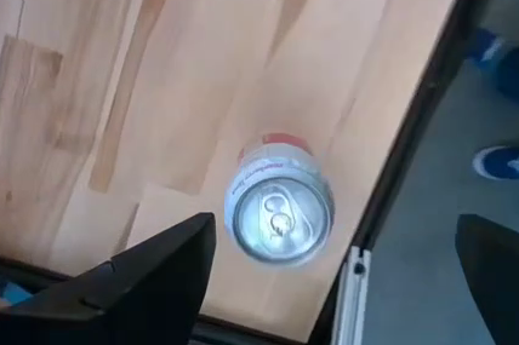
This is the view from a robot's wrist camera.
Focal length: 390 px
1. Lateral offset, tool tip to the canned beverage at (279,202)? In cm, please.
Left by 2.4cm.
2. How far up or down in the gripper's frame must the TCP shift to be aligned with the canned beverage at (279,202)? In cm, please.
Down by 3.7cm.
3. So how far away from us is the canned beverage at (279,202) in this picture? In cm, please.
21.4cm.
